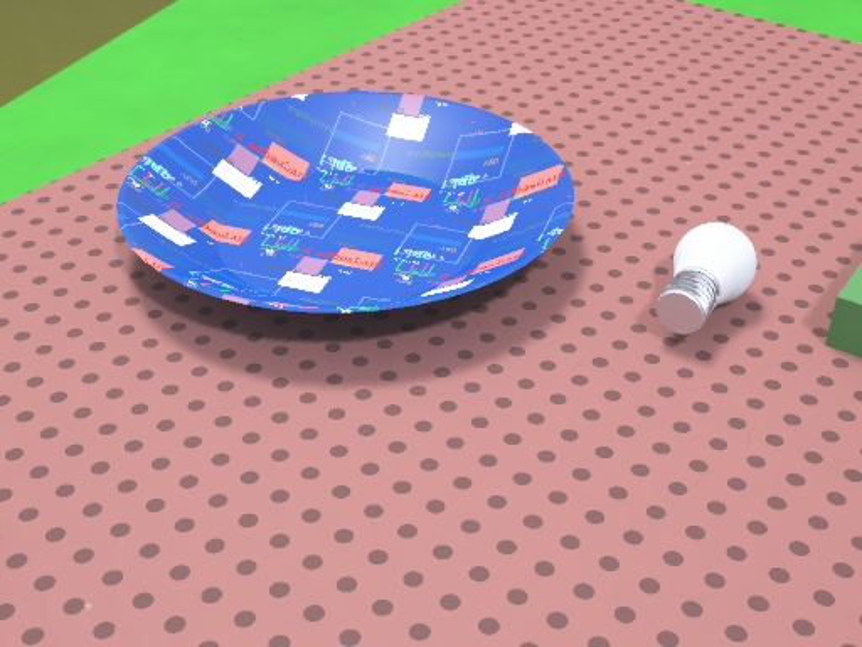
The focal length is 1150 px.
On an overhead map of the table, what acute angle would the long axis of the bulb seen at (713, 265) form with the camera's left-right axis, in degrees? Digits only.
60
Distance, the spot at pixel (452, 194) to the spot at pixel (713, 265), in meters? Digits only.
0.120
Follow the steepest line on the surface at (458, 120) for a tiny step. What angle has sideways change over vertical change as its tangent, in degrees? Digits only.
56
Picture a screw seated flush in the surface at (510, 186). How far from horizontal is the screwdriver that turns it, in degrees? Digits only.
58
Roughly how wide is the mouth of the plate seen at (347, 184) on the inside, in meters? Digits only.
0.162
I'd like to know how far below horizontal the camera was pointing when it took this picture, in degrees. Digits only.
35
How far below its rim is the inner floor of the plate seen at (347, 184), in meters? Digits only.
0.020
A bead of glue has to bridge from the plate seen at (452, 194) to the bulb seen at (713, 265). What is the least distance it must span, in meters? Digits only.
0.038
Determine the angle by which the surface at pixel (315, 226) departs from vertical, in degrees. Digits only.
90
